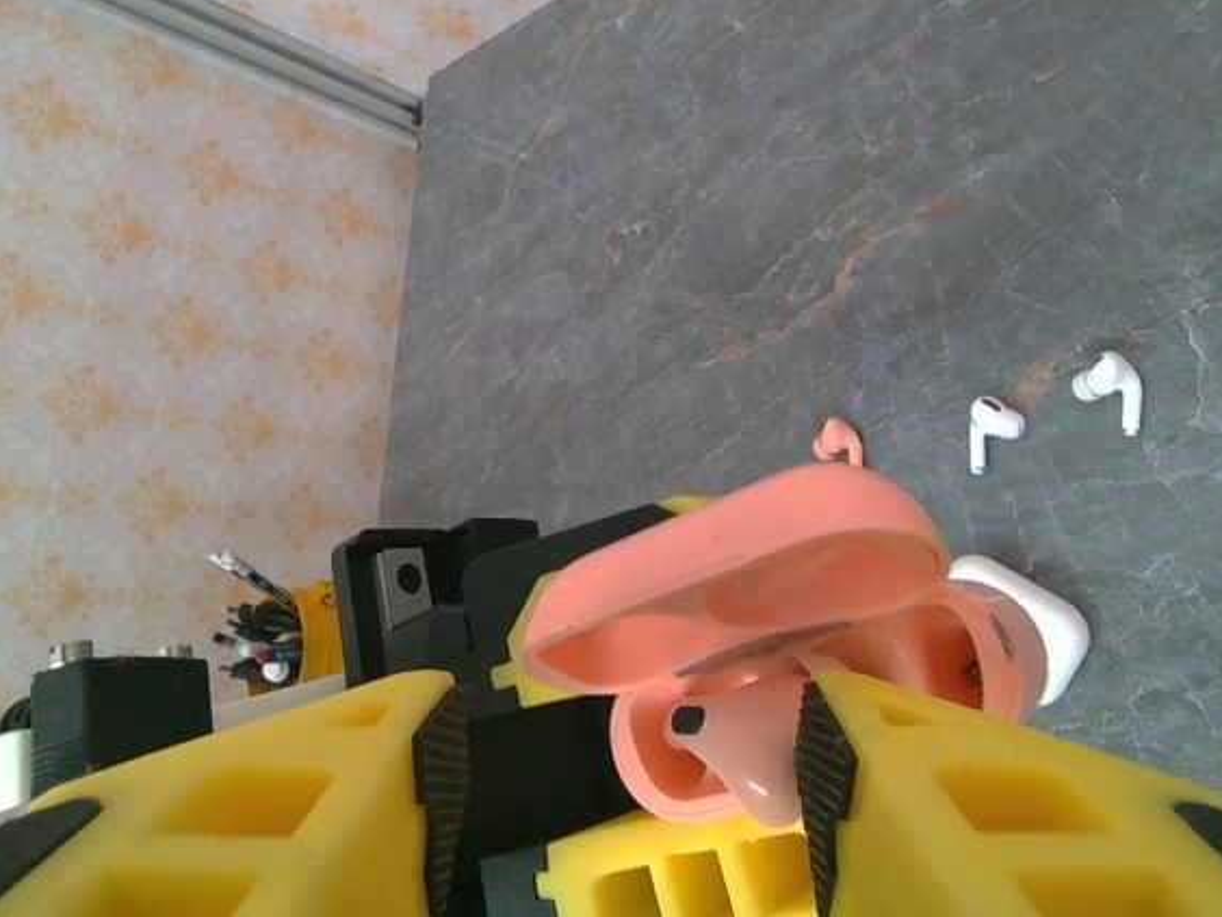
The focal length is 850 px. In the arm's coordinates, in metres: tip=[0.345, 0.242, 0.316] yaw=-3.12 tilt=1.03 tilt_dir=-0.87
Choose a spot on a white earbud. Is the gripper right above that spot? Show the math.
White earbud: pixel (989, 430)
Going straight down, the gripper lands at: (768, 696)
Offset right in the image ~ -0.075 m, ignoring height (the point only appears right of the landing spot because of the viewpoint)
Offset up in the image ~ 0.091 m
Image right, in the arm's axes = (cos(yaw), sin(yaw)) = (cos(-3.12), sin(-3.12)) = (-1.000, -0.022)
Image up, in the arm's axes = (-sin(yaw), cos(yaw)) = (0.022, -1.000)
Move = offset right * image right + offset up * image up = -0.075 * (-1.000, -0.022) + 0.091 * (0.022, -1.000) = (0.077, -0.089) m
New position = tip + move = (0.345, 0.242) + (0.077, -0.089) = (0.422, 0.153) m
Length of the move = sqrt(0.077**2 + (-0.089)**2) = 0.118 m
Lined up (within 0.02 m)? 0.118 >= 0.02, so no
